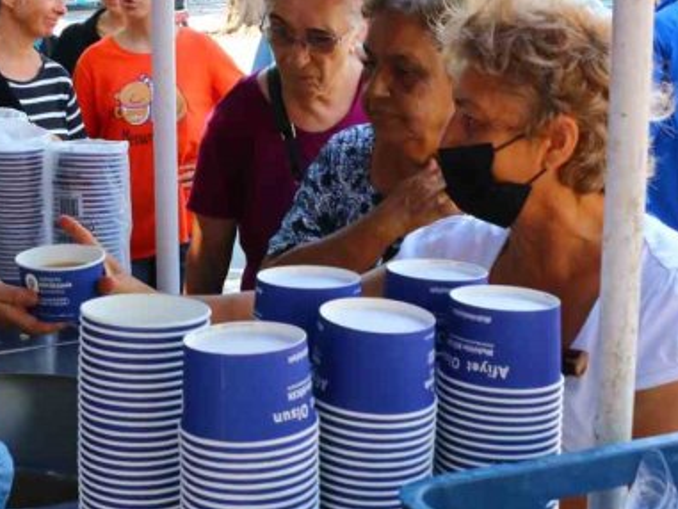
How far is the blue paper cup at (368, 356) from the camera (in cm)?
133.5
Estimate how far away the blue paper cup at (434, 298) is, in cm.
158.4
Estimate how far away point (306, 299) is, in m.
1.545
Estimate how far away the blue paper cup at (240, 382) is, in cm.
125.4
